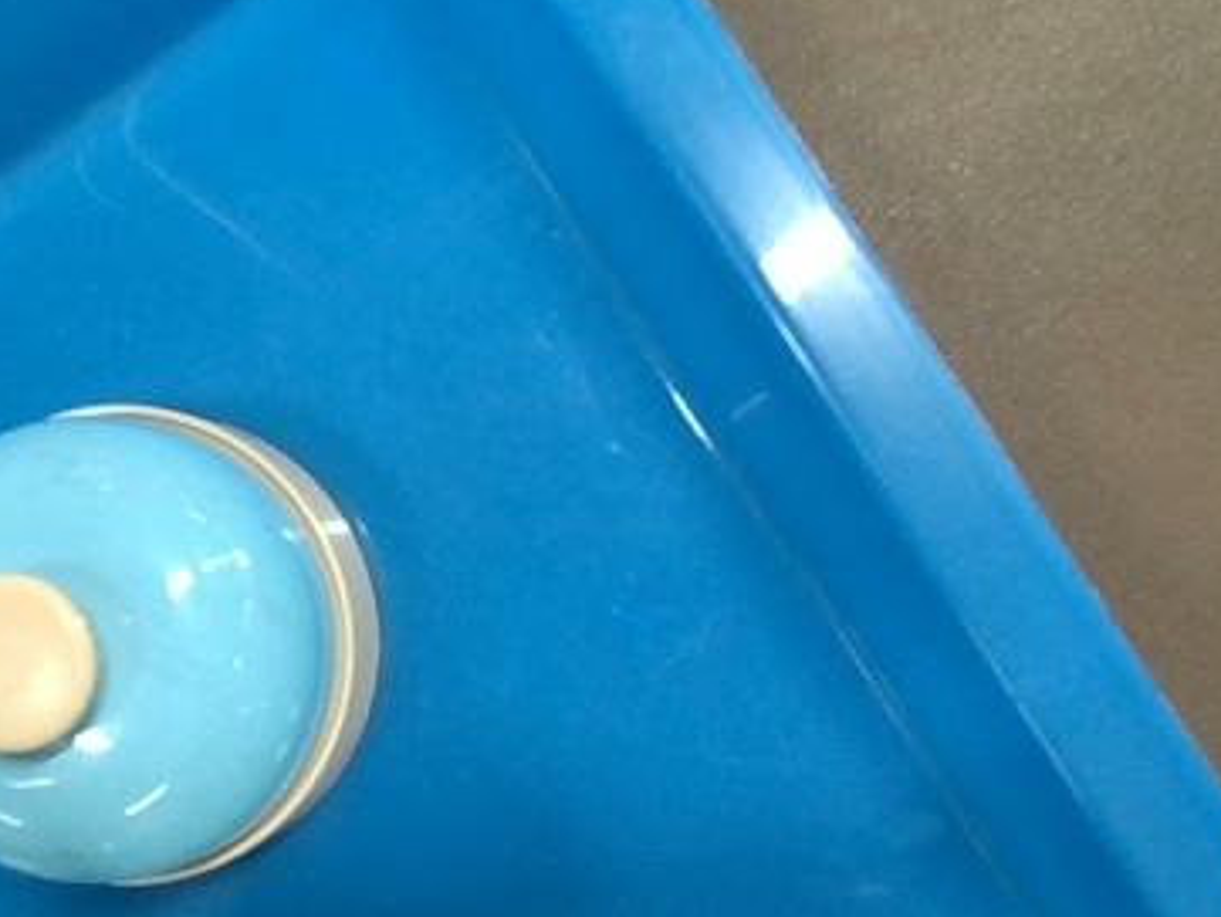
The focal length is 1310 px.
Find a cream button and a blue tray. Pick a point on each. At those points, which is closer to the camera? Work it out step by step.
Cream button: at (5, 651), depth ≈ 14.4 cm
Blue tray: at (329, 133), depth ≈ 18.1 cm
Comparison: 14.4 < 18.1
Closer: cream button
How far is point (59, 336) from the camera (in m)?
0.186
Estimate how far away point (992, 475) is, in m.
0.147
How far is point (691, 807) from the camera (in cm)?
18.1
